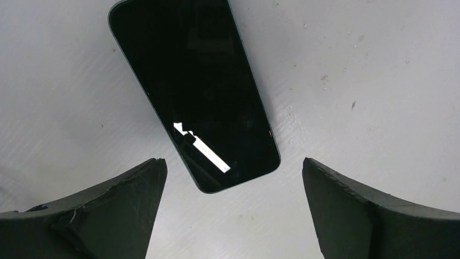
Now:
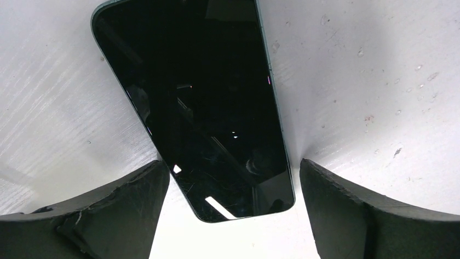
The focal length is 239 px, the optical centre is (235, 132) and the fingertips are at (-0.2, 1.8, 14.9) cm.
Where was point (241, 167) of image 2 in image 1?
[231, 130]
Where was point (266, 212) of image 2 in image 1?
[258, 175]
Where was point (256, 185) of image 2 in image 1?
[245, 146]
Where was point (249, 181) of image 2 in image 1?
[240, 143]
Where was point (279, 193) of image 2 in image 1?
[265, 152]
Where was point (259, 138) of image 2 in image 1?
[242, 100]
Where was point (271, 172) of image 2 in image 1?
[256, 131]
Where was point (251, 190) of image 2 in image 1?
[242, 153]
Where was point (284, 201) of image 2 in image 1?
[271, 161]
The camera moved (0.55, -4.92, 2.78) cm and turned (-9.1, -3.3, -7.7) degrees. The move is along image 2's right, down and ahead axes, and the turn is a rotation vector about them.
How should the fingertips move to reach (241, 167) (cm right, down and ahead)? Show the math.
Match in image 1: (231, 130)
Lens distortion: small
With the camera's turn undone = (231, 130) rotated by (9.1, 3.3, 7.7) degrees = (248, 92)
Shift in y = 92 - 167 = -75 px
Pixels from centre = 92 - 132 = -40 px
Depth = (focal length * move down - pixels from centre * move ahead) / shift = (239 * (-4.92) - (-40) * 2.78) / (-75) = (-1175.88 - (-111.2)) / (-75) = -1064.68 / (-75) = 14.2 cm
Right of the camera = (x - centre x) * depth / focal length = (241 - 235) * 14.2 / 239 = 0.4 cm
Down from the camera = (y - centre y) * depth / focal length = (167 - 132) * 14.2 / 239 = 2.1 cm
Offset = (right, down, depth) - fingertips = (0.4, 2.1, 14.2) - (-0.2, 1.8, 14.9) = (0.6, 0.3, -0.7) cm
Would closing now pinch that exact spot? yes
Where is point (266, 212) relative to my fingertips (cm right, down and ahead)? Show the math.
Match in image 1: (258, 175)
Lens distortion: small
With the camera's turn undone = (258, 175) rotated by (9.1, 3.3, 7.7) degrees = (268, 140)
Shift in y = 140 - 212 = -72 px
Pixels from centre = 140 - 132 = 8 px
Depth = (focal length * move down - pixels from centre * move ahead) / shift = (239 * (-4.92) - 8 * 2.78) / (-72) = (-1175.88 - 22.24) / (-72) = -1198.12 / (-72) = 16.6 cm
Right of the camera = (x - centre x) * depth / focal length = (266 - 235) * 16.6 / 239 = 2.2 cm
Down from the camera = (y - centre y) * depth / focal length = (212 - 132) * 16.6 / 239 = 5.6 cm
Offset = (right, down, depth) - fingertips = (2.2, 5.6, 16.6) - (-0.2, 1.8, 14.9) = (2.4, 3.8, 1.7) cm
Would closing now pinch that exact spot? no
